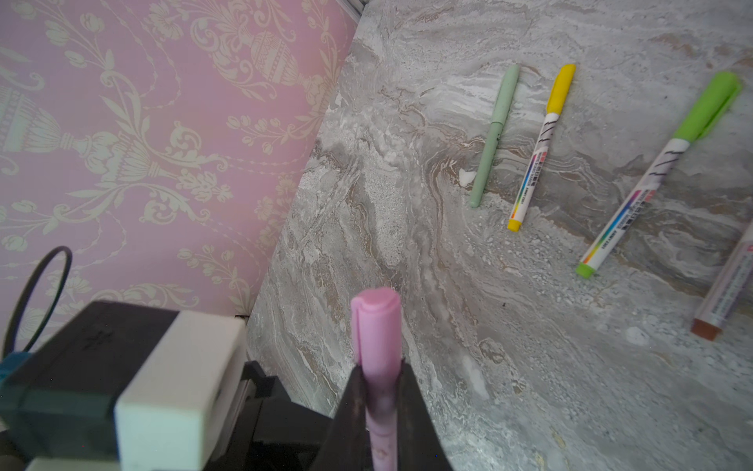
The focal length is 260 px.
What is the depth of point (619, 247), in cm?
18.3
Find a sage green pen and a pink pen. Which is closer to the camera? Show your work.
Sage green pen: at (511, 75), depth ≈ 26.2 cm
Pink pen: at (375, 306), depth ≈ 7.9 cm
Depths: 7.9 < 26.2
Answer: pink pen
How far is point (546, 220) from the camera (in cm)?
21.9
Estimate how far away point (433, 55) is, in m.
0.367
